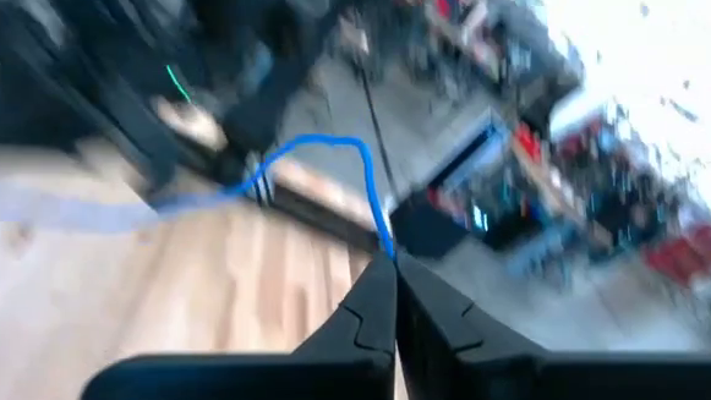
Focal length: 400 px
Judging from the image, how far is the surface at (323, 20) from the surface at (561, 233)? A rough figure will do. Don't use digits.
three hundred thirty centimetres
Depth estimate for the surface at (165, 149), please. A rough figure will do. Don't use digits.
twenty centimetres
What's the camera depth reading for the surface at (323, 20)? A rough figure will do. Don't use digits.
thirty-three centimetres
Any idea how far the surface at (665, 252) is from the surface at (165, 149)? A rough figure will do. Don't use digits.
five hundred thirty-two centimetres
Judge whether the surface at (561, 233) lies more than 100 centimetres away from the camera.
yes
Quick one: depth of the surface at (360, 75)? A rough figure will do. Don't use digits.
four hundred nineteen centimetres
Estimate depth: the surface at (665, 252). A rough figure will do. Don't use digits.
four hundred twenty-two centimetres
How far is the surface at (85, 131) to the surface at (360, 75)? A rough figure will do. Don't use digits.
four hundred eighteen centimetres
